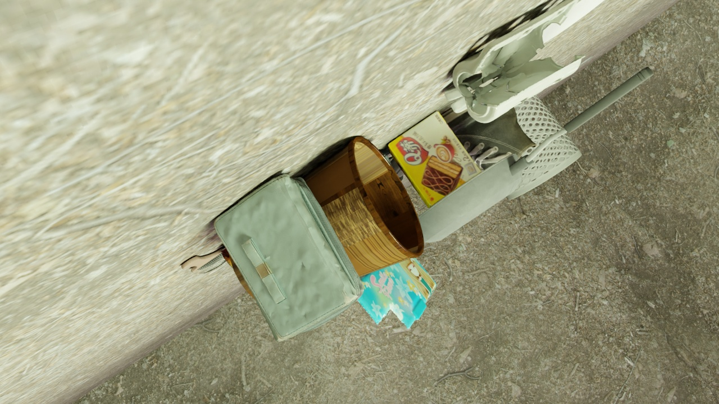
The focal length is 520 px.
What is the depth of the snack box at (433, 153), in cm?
71.1
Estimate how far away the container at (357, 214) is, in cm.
53.5
